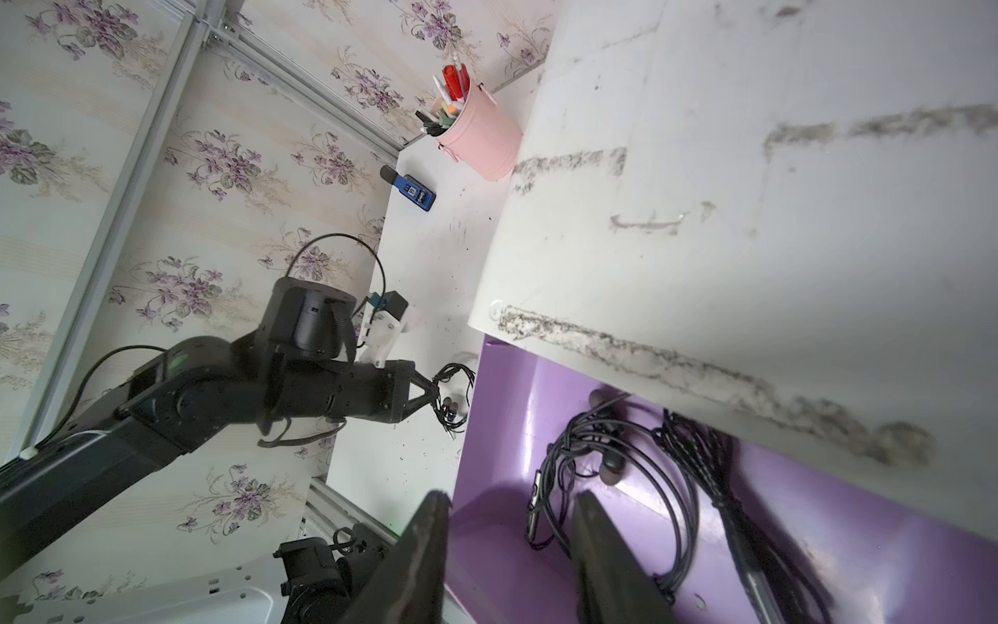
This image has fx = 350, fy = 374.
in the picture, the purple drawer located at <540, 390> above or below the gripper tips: Above.
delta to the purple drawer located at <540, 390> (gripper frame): 0.9 in right / 2.1 in down / 4.5 in forward.
